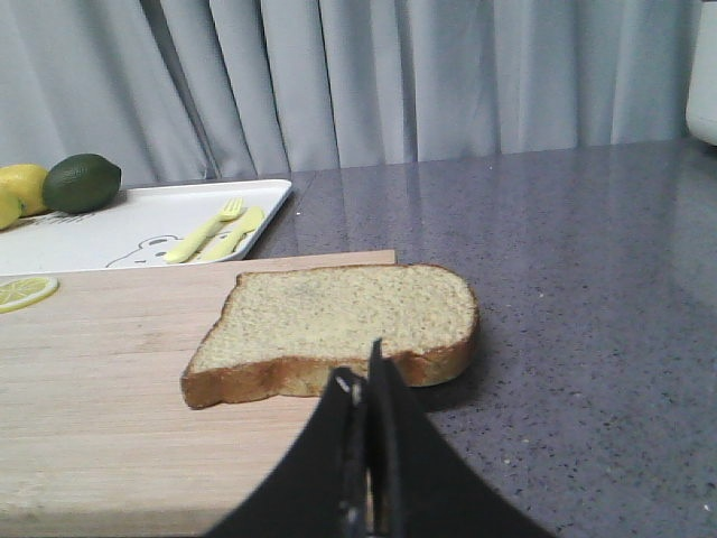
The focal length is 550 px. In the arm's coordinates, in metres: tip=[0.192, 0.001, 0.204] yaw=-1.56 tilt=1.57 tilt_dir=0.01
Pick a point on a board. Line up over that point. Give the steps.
Board: at (102, 404)
Going straight down, the gripper lands: below the image
Gap right in the image ≈ -0.138 m
Gap up in the image ≈ 0.127 m
Image right, in the arm's axes = (cos(yaw), sin(yaw)) = (cos(-1.56), sin(-1.56)) = (0.011, -1.000)
Image up, in the arm's axes = (-sin(yaw), cos(yaw)) = (1.000, 0.011)
Move = gap right × image right + gap up × image up = -0.138 × (0.011, -1.000) + 0.127 × (1.000, 0.011) = (0.125, 0.139) m
Target = tip + move = (0.192, 0.001) + (0.125, 0.139) = (0.317, 0.140) m
Distance to move = √(0.125² + 0.139²) = 0.187 m
Lined up to begin with (within 0.02 m)? 0.187 ≥ 0.02, so no
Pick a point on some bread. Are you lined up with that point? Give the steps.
Bread: at (335, 325)
Going straight down, the gripper lands: below the image
Gap right in the image ≈ -0.022 m
Gap up in the image ≈ 0.152 m
Image right, in the arm's axes = (cos(yaw), sin(yaw)) = (cos(-1.56), sin(-1.56)) = (0.011, -1.000)
Image up, in the arm's axes = (-sin(yaw), cos(yaw)) = (1.000, 0.011)
Move = gap right × image right + gap up × image up = -0.022 × (0.011, -1.000) + 0.152 × (1.000, 0.011) = (0.152, 0.024) m
Target = tip + move = (0.192, 0.001) + (0.152, 0.024) = (0.344, 0.025) m
Distance to move = √(0.152² + 0.024²) = 0.154 m
Lined up (within 0.02 m)? 0.154 ≥ 0.02, so no
